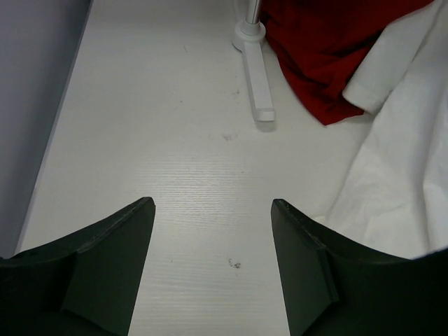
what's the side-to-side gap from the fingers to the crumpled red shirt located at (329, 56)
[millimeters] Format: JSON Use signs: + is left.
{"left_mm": -171}
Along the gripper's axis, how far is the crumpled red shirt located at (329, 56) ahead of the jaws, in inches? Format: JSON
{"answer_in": 12.8}
